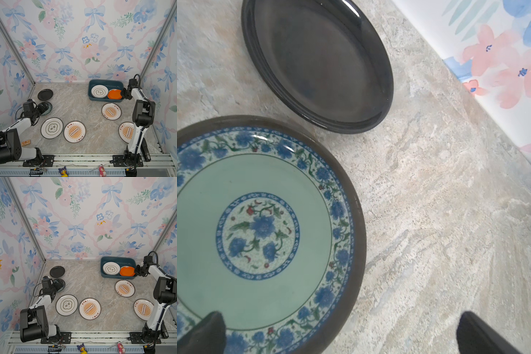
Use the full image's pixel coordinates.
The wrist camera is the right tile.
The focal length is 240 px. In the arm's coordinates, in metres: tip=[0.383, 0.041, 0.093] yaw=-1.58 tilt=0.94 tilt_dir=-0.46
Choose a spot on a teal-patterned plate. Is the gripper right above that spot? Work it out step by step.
Teal-patterned plate: pixel (247, 232)
Where the gripper would land: (278, 307)
Gap right in the picture ≈ -0.025 m
Gap up in the picture ≈ 0.043 m
Picture right, in the arm's axes = (cos(yaw), sin(yaw)) = (cos(-1.58), sin(-1.58)) = (-0.009, -1.000)
Picture up, in the arm's axes = (-sin(yaw), cos(yaw)) = (1.000, -0.009)
Move = gap right × picture right + gap up × picture up = -0.025 × (-0.009, -1.000) + 0.043 × (1.000, -0.009) = (0.043, 0.025) m
Goal = tip + move = (0.383, 0.041) + (0.043, 0.025) = (0.426, 0.066) m
Length of the move = √(0.043² + 0.025²) = 0.050 m
Lined up (within 0.02 m)? 0.050 ≥ 0.02, so no
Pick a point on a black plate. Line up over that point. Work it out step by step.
Black plate: pixel (318, 49)
Where the gripper would land: (278, 307)
Gap right in the picture ≈ 0.015 m
Gap up in the picture ≈ 0.204 m
Picture right, in the arm's axes = (cos(yaw), sin(yaw)) = (cos(-1.58), sin(-1.58)) = (-0.009, -1.000)
Picture up, in the arm's axes = (-sin(yaw), cos(yaw)) = (1.000, -0.009)
Move = gap right × picture right + gap up × picture up = 0.015 × (-0.009, -1.000) + 0.204 × (1.000, -0.009) = (0.204, -0.017) m
Goal = tip + move = (0.383, 0.041) + (0.204, -0.017) = (0.587, 0.024) m
Length of the move = √(0.204² + (-0.017)²) = 0.205 m
Lined up before moving (within 0.02 m)? 0.205 ≥ 0.02, so no
